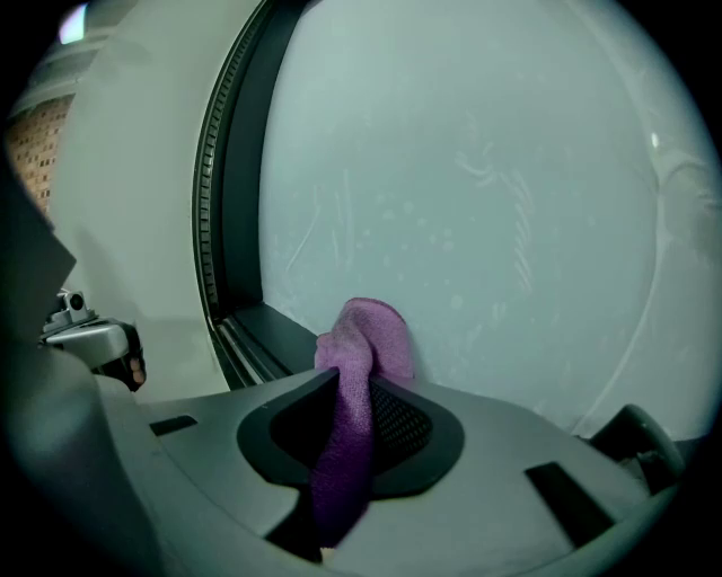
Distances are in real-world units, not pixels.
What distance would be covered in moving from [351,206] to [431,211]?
0.208ft

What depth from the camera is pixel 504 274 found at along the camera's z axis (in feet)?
0.255

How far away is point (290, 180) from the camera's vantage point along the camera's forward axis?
0.555ft

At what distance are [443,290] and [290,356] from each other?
0.145 meters

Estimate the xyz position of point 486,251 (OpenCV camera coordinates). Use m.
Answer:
(0.070, -0.019, 0.082)

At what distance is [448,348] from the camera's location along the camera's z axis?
0.343ft

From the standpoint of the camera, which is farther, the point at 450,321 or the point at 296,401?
the point at 450,321

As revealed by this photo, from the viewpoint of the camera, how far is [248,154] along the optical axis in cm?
18.8

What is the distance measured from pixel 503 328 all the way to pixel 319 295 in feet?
0.513

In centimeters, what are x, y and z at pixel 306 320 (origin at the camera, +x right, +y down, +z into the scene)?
(-6.6, 4.1, 19.7)

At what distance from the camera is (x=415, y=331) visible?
0.385ft

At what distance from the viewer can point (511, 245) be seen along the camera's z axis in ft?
0.239

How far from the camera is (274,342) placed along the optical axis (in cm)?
16.8

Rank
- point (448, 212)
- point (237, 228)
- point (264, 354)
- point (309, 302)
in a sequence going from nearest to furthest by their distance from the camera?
point (448, 212)
point (264, 354)
point (309, 302)
point (237, 228)

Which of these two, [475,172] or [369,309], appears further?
[369,309]

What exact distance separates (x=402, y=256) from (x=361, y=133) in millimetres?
105

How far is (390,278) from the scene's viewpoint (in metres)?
0.121
